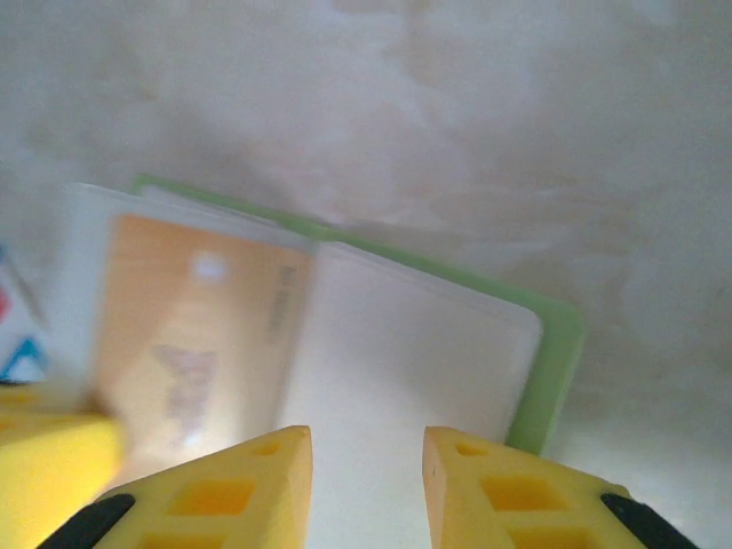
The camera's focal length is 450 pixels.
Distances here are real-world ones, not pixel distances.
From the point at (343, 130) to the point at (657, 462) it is 11 cm.
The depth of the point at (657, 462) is 10 cm.
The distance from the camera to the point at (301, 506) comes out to 8 cm.
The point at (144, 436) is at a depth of 13 cm.
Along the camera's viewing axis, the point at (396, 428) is 11 cm out.
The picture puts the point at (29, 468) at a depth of 10 cm.
